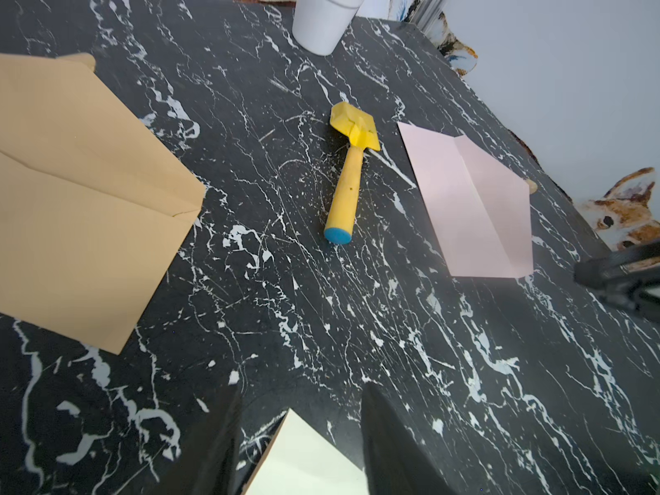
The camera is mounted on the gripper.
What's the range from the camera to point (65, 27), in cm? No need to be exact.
~22 cm.
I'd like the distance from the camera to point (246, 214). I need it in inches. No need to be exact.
~9 in.
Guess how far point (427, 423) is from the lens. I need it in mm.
~227 mm.
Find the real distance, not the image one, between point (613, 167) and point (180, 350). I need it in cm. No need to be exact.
~68 cm.
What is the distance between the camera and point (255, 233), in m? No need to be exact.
~0.23 m.
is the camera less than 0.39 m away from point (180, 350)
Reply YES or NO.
YES.
